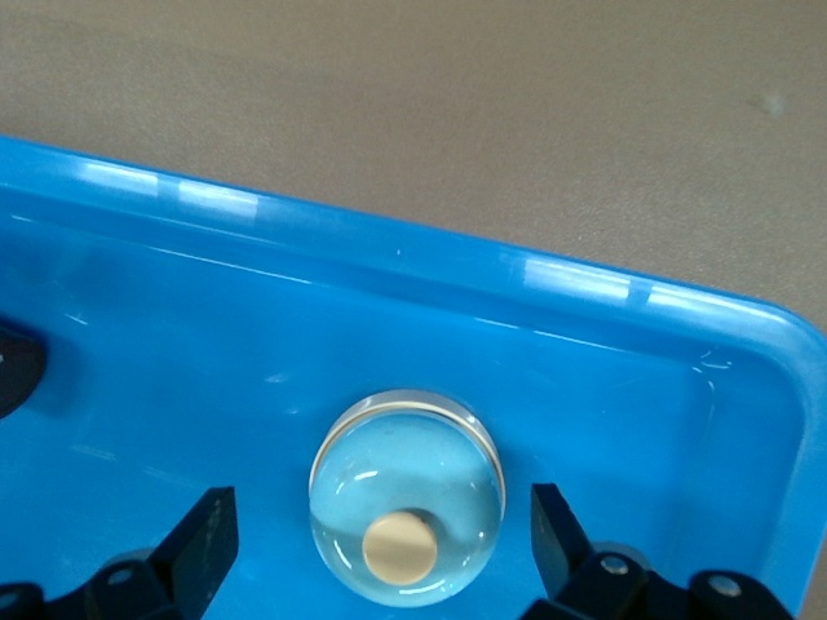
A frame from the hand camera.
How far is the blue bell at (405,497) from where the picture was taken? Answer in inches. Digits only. 5.4
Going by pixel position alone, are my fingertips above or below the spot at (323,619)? above
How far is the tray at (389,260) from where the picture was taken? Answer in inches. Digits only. 5.3
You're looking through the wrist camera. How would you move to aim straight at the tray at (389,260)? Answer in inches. right by 0.1, up by 3.0
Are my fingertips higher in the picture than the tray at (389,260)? no
